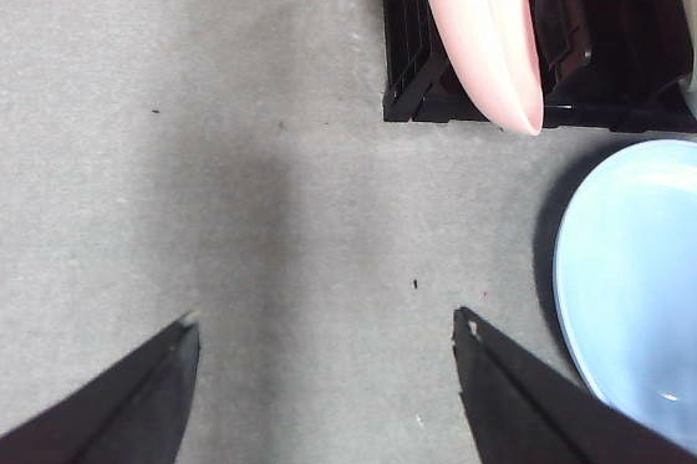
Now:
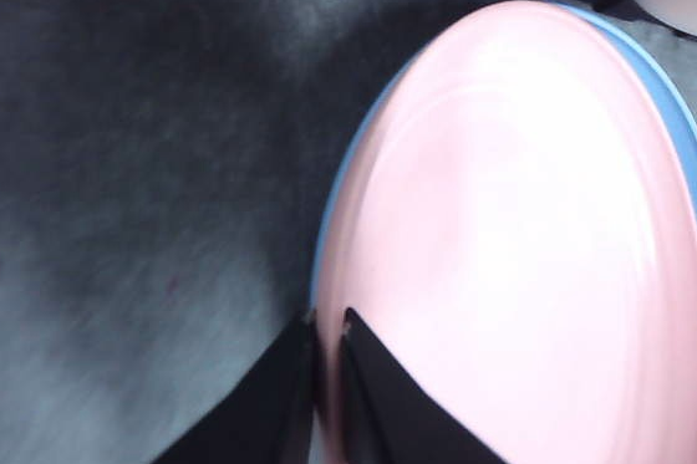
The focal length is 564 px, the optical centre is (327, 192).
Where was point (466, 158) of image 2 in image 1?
[629, 227]
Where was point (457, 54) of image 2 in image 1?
[611, 173]
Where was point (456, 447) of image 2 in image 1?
on the gripper
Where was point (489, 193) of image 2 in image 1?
[648, 246]
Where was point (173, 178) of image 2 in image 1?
[478, 247]
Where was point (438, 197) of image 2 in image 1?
[616, 249]
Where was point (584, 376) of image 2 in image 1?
out of view
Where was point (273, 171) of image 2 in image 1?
[522, 241]
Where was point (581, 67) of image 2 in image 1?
[693, 169]
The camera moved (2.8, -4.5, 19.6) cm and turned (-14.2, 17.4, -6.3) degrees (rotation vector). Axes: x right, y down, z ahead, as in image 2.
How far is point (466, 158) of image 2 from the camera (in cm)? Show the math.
Same point in image 1: (629, 227)
Lens distortion: small
Corrected for the turn = (629, 227) rotated by (14.2, -17.4, 6.3) degrees = (438, 110)
Disparity in y = 110 - 158 = -48 px
Pixels from centre = 110 - 192 = -82 px
Depth = (focal length * move down - pixels from centre * move ahead) / disparity = (564 * (-4.5) - (-82) * 19.6) / (-48) = (-2538 - (-1607.2)) / (-48) = -930.8 / (-48) = 19.4 cm
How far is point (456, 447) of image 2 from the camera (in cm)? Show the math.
Same point in image 1: it moves with the camera, so can't triangulate
Depth ~ 7.3 cm
